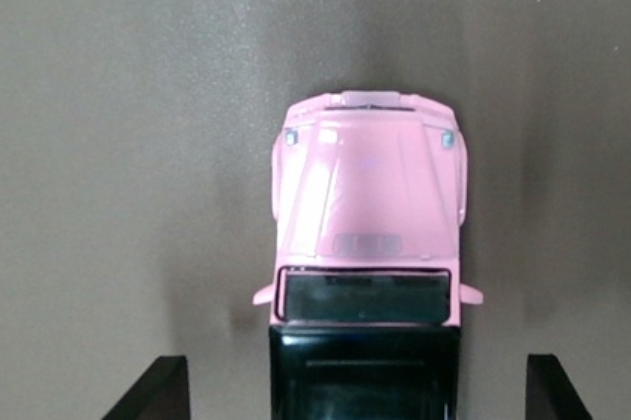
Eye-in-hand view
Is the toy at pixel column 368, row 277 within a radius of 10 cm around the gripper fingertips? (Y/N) Y
